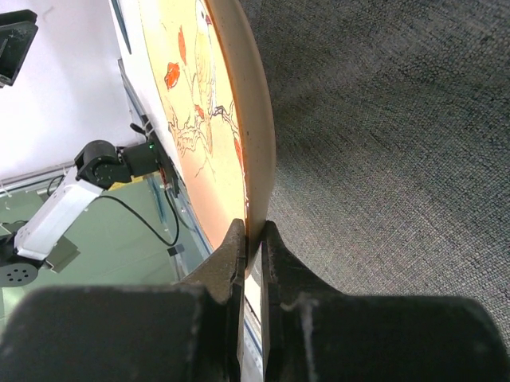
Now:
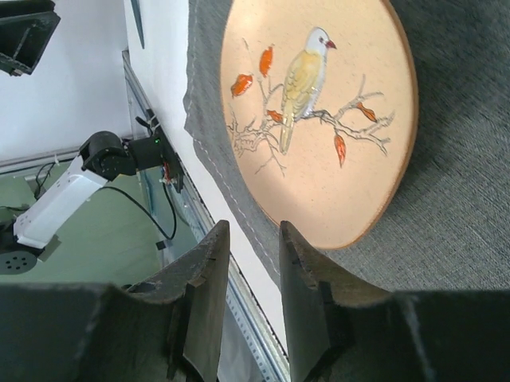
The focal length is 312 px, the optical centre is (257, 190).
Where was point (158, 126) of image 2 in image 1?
[152, 131]
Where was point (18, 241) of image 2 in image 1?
[18, 253]
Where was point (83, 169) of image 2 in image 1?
[77, 178]
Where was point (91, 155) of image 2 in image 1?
[84, 165]
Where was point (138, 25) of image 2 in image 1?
[123, 31]
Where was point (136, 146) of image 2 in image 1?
[130, 152]
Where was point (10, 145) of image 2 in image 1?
[20, 160]
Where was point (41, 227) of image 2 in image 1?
[41, 238]
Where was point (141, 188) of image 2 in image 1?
[150, 195]
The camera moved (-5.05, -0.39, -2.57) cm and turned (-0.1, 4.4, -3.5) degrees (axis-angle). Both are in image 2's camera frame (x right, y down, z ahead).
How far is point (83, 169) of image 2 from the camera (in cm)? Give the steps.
Same point in image 1: (77, 178)
Lens distortion: small
Corrected for the turn = (77, 178) rotated by (0.1, -4.4, 3.5) degrees = (45, 165)
Disparity in x = 45 - 83 = -38 px
Pixels from centre = 45 - 257 = -212 px
Depth = (focal length · move right - pixels from centre · move ahead) / disparity = (312 · (-5.05) - (-212) · (-2.57)) / (-38) = (-1575.6 - 544.84) / (-38) = -2120.44 / (-38) = 55.8 cm
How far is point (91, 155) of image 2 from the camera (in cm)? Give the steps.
Same point in image 1: (84, 165)
Lens distortion: small
Corrected for the turn = (84, 165) rotated by (0.1, -4.4, 3.5) degrees = (53, 151)
Disparity in x = 53 - 91 = -38 px
Pixels from centre = 53 - 257 = -204 px
Depth = (focal length · move right - pixels from centre · move ahead) / disparity = (312 · (-5.05) - (-204) · (-2.57)) / (-38) = (-1575.6 - 524.28) / (-38) = -2099.88 / (-38) = 55.3 cm
